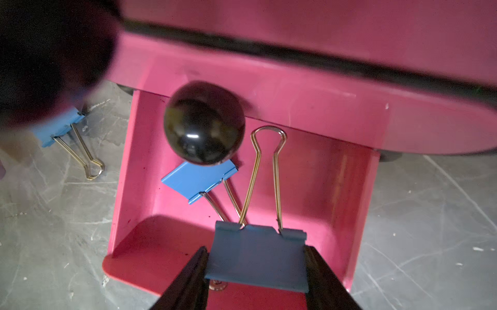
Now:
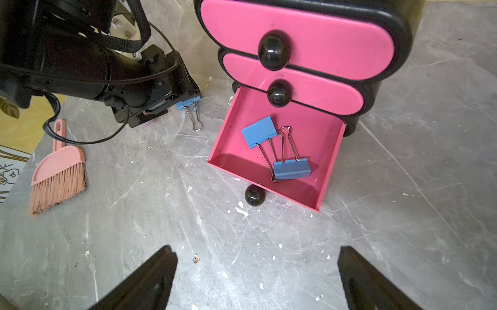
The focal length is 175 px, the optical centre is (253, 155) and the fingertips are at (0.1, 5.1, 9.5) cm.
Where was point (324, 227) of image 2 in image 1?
out of view
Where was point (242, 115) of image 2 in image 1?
[162, 144]
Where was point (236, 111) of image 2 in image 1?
[149, 134]
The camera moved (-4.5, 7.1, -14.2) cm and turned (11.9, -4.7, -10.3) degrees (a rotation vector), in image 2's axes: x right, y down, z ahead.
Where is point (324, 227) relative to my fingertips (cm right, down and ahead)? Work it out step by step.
Same point in image 1: out of view, so can't triangulate
Estimated depth ~ 24.8 cm
Right of the camera ~ 10.0 cm
Down from the camera ~ 9.5 cm
Offset = (right, down, depth) - fingertips = (10.0, 9.5, 24.8) - (0.1, 5.1, 9.5) = (9.9, 4.4, 15.3) cm
Is that point where the fingertips would close? no
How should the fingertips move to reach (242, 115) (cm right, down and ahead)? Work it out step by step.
Same point in image 1: (162, 144)
Lens distortion: small
Without the rotation = (162, 144) rotated by (-11.9, 4.7, 10.3) degrees = (180, 166)
Parallax in x = 180 - 242 = -62 px
Pixels from centre = 180 - 253 = -73 px
Depth = (focal length * move right - pixels from centre * move ahead) / parallax = (175 * (-4.5) - (-73) * (-14.2)) / (-62) = (-787.5 - 1036.6) / (-62) = -1824.1 / (-62) = 29.4 cm
Right of the camera ~ -1.8 cm
Down from the camera ~ -6.3 cm
Offset = (right, down, depth) - fingertips = (-1.8, -6.3, 29.4) - (0.1, 5.1, 9.5) = (-1.9, -11.4, 19.9) cm
Is that point where the fingertips would close? no
